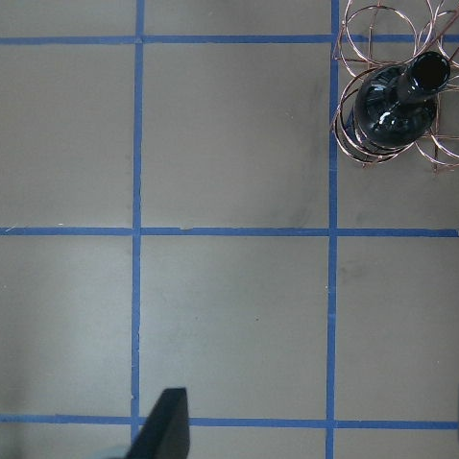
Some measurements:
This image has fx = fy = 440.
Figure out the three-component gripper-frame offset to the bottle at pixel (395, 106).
7.4 centimetres to the right, then 14.0 centimetres up, then 21.0 centimetres forward.
